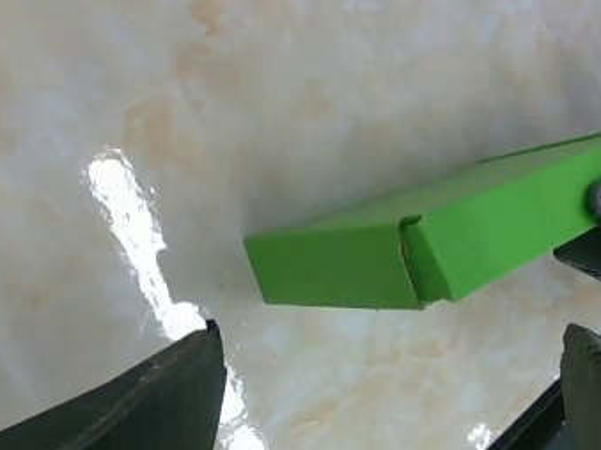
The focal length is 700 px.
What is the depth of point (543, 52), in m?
0.349
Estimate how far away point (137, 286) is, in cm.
21.3
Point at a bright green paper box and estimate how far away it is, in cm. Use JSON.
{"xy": [417, 247], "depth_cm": 17.6}
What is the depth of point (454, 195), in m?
0.204
